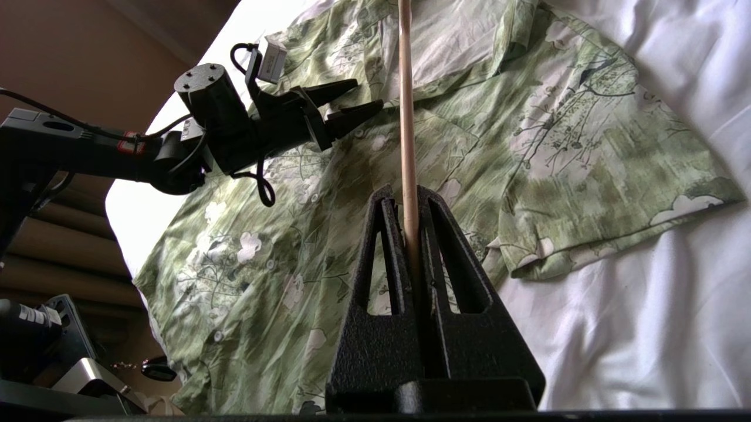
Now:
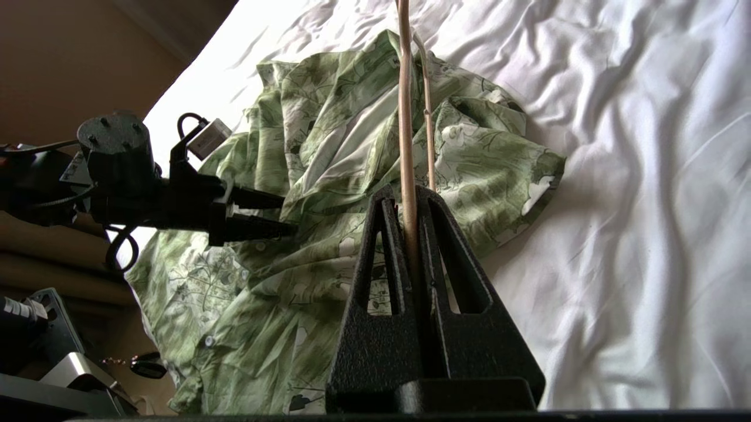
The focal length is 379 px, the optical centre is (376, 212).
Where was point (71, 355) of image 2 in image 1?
[83, 361]
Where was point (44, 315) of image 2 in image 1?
[58, 321]
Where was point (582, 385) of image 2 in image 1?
[583, 393]
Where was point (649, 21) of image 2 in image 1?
[654, 7]
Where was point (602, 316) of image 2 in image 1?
[603, 320]
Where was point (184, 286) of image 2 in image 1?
[193, 286]
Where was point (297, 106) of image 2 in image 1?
hidden
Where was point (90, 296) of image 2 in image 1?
[109, 299]
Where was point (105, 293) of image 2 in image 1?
[124, 296]
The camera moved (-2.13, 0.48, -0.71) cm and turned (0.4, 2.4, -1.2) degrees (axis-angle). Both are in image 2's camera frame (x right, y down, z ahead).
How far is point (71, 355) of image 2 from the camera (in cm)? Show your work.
In image 1: (83, 361)
Lens distortion: small
With the camera's turn undone = (83, 361) rotated by (-0.4, -2.4, 1.2) degrees = (53, 363)
Parallax in x = 53 − 71 = -18 px
Pixels from centre = 53 − 376 = -323 px
Depth = (focal length × move right − pixels from centre × move ahead) / parallax = (379 × (-2.13) − (-323) × (-0.71)) / (-18) = (-807.27 − 229.33) / (-18) = -1036.6 / (-18) = 57.6 cm
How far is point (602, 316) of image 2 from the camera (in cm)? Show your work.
In image 1: (603, 320)
Lens distortion: small
With the camera's turn undone = (603, 320) rotated by (-0.4, -2.4, 1.2) degrees = (580, 325)
Parallax in x = 580 − 602 = -22 px
Pixels from centre = 580 − 376 = 204 px
Depth = (focal length × move right − pixels from centre × move ahead) / parallax = (379 × (-2.13) − 204 × (-0.71)) / (-22) = (-807.27 − (-144.84)) / (-22) = -662.43 / (-22) = 30.1 cm
